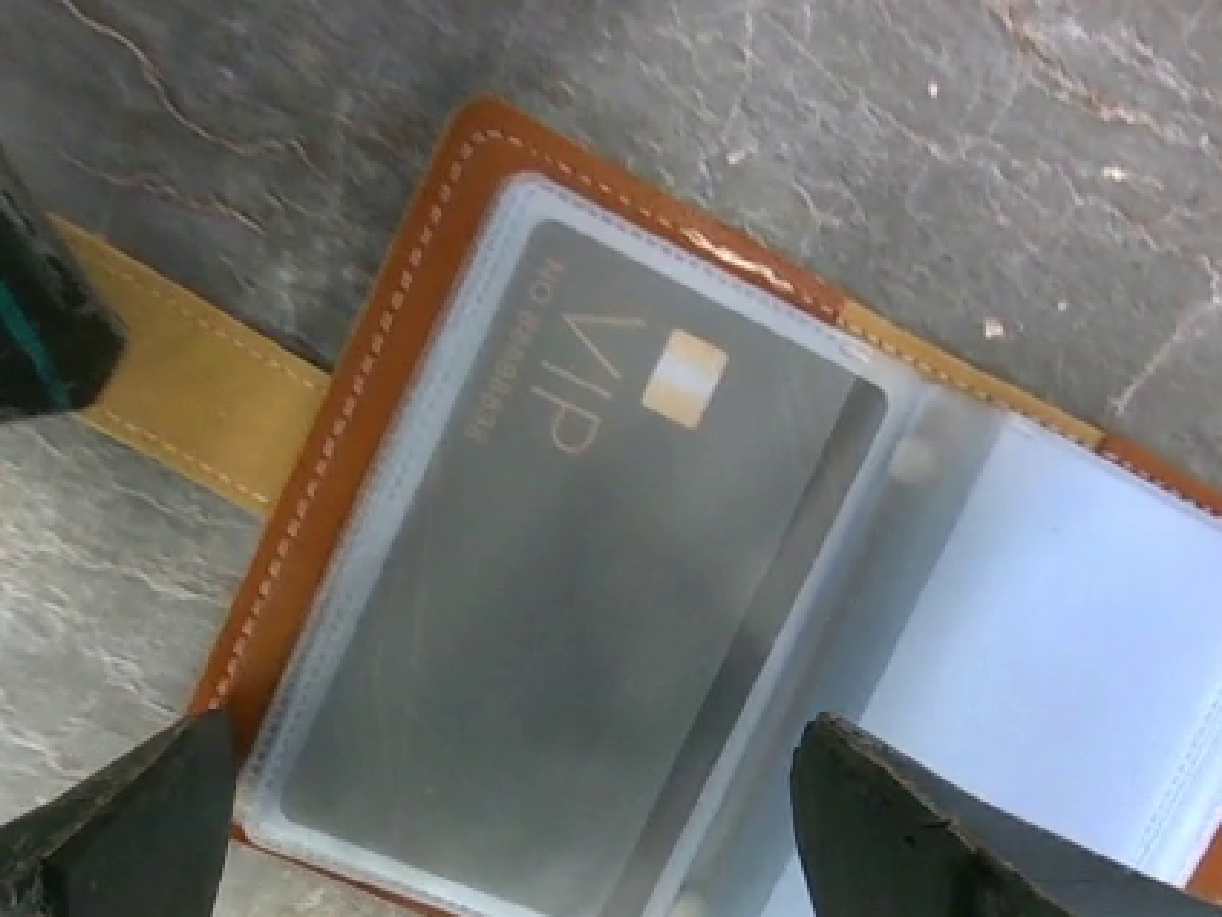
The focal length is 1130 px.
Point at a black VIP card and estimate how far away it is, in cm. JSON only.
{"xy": [649, 459], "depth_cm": 15.3}
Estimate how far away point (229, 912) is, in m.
0.17
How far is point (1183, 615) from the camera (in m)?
0.16
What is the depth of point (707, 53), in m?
0.15
